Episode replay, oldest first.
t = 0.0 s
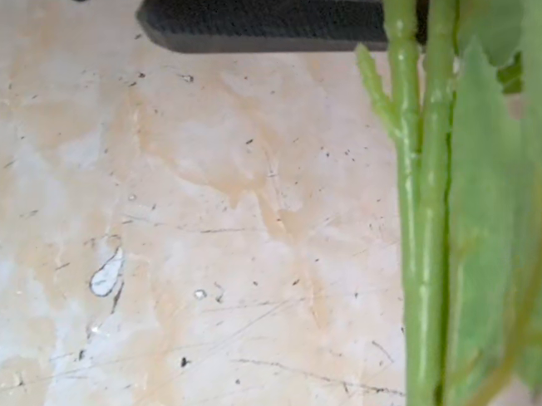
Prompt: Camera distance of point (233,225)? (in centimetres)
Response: 23.9 cm

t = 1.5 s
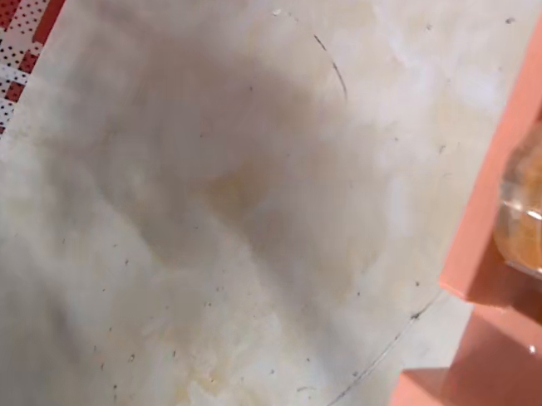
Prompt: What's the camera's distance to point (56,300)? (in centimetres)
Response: 44.6 cm

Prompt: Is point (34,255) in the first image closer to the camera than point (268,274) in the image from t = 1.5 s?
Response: yes

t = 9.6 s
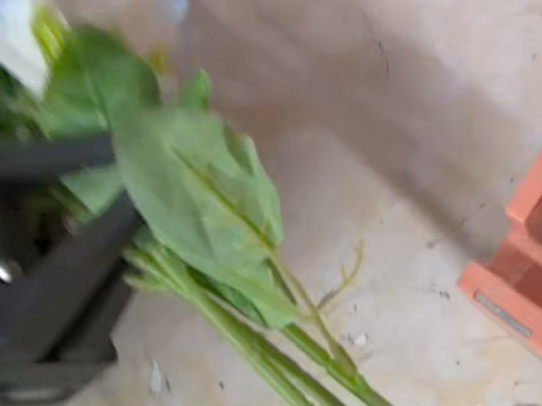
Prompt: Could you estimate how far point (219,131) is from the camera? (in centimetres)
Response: 19.0 cm

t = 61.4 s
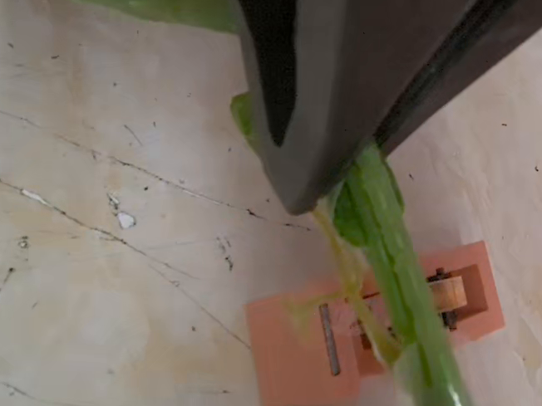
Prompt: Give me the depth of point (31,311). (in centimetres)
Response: 23.8 cm

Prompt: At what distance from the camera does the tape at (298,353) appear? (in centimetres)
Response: 24.7 cm

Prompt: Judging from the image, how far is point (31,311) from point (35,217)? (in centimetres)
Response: 3.3 cm

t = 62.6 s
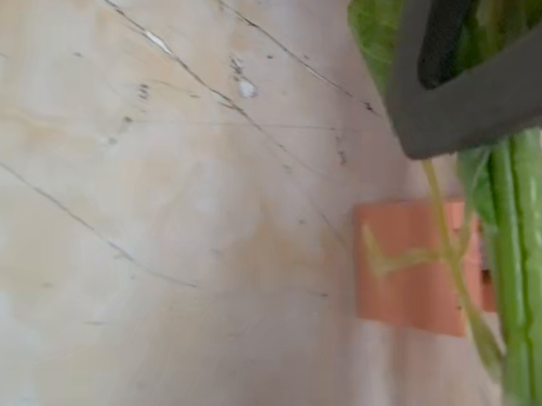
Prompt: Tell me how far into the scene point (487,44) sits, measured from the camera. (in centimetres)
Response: 9.5 cm

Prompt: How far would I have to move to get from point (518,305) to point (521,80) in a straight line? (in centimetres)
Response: 3.9 cm

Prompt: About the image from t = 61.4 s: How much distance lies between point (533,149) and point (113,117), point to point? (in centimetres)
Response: 34.0 cm

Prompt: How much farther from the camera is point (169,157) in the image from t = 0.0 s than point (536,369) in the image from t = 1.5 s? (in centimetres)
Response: 10.6 cm

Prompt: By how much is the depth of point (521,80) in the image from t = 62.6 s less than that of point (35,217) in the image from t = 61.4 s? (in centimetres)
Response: 17.4 cm

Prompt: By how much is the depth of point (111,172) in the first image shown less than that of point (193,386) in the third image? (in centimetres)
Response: 8.5 cm

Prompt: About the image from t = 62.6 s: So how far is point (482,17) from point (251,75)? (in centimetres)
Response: 12.7 cm

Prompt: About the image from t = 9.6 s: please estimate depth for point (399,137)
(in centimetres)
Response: 31.8 cm

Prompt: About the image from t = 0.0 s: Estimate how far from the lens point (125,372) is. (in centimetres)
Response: 21.9 cm

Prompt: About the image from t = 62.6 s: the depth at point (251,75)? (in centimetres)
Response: 21.3 cm

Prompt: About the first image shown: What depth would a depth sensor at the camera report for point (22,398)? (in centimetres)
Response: 21.6 cm

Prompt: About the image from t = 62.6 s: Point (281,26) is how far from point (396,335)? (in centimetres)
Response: 13.2 cm

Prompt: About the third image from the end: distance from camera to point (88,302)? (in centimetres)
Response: 21.5 cm

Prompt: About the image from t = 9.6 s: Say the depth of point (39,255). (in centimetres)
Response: 20.8 cm

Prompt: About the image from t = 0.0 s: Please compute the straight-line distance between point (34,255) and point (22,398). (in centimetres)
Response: 4.6 cm

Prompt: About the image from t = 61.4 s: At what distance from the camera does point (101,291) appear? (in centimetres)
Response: 25.1 cm

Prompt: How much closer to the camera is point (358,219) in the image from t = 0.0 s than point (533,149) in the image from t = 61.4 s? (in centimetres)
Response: 20.5 cm

